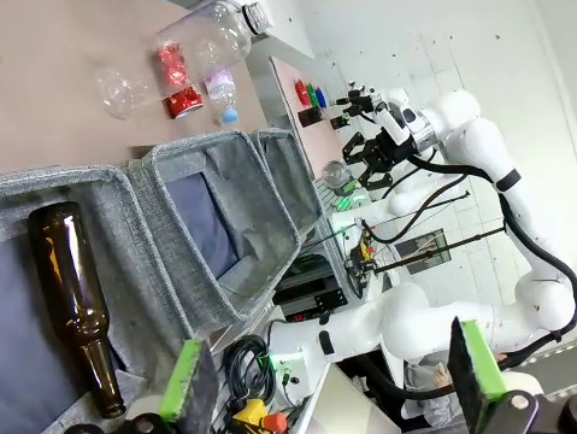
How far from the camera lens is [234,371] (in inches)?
33.17

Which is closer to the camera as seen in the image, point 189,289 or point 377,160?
point 189,289

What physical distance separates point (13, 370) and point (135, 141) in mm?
360

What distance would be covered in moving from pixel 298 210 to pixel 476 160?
0.43 metres

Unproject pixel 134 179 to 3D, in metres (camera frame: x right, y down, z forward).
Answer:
(-0.166, -0.041, 0.448)

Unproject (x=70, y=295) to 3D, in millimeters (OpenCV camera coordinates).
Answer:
(-189, 67, 339)

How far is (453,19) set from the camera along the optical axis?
293.2 centimetres

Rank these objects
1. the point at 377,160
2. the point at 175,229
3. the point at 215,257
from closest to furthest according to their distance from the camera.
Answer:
the point at 175,229 → the point at 215,257 → the point at 377,160

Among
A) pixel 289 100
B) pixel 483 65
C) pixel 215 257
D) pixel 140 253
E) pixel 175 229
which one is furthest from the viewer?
pixel 483 65

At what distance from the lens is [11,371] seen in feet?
0.94

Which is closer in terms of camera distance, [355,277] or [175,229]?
[175,229]

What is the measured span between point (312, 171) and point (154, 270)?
5.224 ft

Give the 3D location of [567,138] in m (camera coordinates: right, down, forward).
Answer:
(2.199, -0.639, 2.902)

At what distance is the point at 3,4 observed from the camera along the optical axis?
36.5 centimetres

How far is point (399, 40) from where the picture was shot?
3111 mm

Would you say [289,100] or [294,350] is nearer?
[294,350]

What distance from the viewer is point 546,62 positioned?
2790 mm

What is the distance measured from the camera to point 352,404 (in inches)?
45.99

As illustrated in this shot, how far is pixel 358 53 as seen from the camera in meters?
3.24

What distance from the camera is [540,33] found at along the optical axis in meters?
2.74

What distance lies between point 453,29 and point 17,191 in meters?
3.36

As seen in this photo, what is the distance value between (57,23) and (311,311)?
181.0 cm

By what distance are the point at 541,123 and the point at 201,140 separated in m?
3.22
